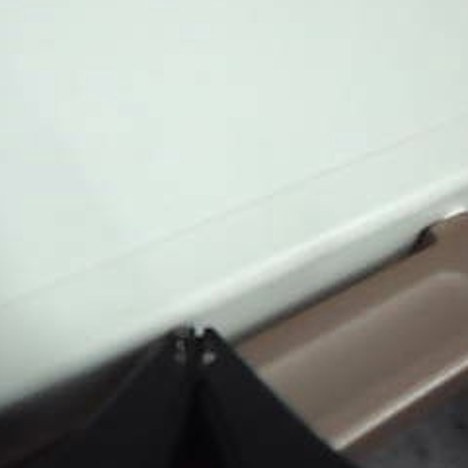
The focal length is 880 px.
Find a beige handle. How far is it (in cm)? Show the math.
Location: (394, 340)
Edge pixels: (373, 273), (444, 390)
Size in pixels = √((444 - 373)² + (390 - 273)²) = 137 px
True size ≈ 2.4 cm
Depth = focal length · true size / size in pixels = 880 · 2.4 / 137 = 15.4 cm
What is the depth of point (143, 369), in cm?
11.4
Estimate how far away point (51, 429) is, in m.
0.137
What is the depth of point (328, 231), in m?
0.155
